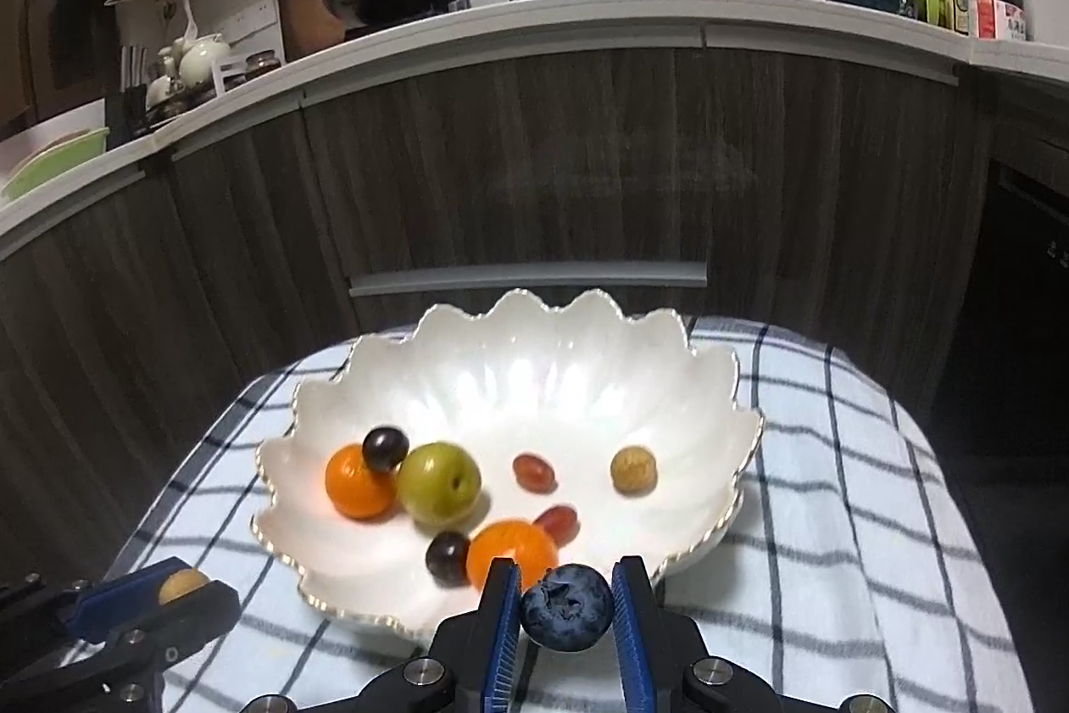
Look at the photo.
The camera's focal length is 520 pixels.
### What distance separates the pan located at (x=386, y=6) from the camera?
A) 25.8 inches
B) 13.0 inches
A) 25.8 inches

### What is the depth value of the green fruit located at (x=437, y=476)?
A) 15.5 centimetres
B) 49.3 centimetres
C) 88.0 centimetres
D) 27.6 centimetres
D) 27.6 centimetres

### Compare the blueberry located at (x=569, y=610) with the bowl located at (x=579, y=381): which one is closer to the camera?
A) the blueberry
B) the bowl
A) the blueberry

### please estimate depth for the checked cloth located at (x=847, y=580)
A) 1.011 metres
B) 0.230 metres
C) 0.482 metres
B) 0.230 metres

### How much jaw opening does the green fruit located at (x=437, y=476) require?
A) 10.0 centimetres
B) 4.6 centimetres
B) 4.6 centimetres

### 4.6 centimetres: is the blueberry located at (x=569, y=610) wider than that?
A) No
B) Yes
A) No

